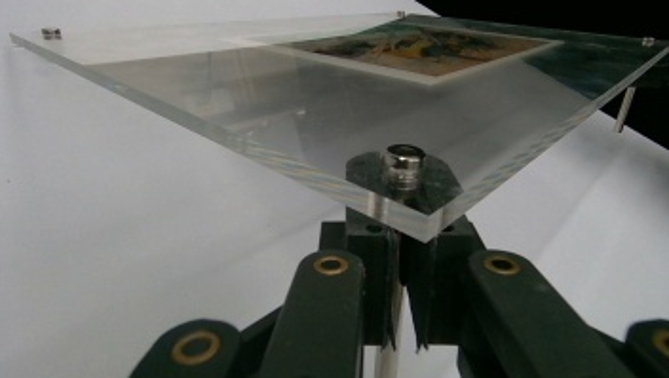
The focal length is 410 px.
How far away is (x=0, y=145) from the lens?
6.57 inches

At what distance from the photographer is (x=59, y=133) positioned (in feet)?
0.590

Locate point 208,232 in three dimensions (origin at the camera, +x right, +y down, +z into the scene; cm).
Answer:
(-4.9, 1.7, 16.2)

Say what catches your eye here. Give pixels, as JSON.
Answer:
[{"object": "thin metal post", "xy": [384, 375]}]

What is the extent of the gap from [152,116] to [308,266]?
16.3 centimetres

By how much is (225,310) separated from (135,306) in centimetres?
2.7

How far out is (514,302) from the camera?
6.2cm

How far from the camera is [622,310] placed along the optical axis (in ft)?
0.619

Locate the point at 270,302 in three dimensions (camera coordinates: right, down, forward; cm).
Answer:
(-2.2, 4.0, 14.6)

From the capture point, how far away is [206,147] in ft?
0.649

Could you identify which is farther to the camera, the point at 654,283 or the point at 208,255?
the point at 654,283

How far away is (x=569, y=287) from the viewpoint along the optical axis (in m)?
0.191

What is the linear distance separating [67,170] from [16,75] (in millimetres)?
75

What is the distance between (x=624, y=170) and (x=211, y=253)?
0.309 m

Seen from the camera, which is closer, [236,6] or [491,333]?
[491,333]

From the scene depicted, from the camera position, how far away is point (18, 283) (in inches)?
5.09

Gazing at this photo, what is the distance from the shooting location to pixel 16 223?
0.144m

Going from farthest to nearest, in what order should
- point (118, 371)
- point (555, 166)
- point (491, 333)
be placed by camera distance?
point (555, 166)
point (118, 371)
point (491, 333)
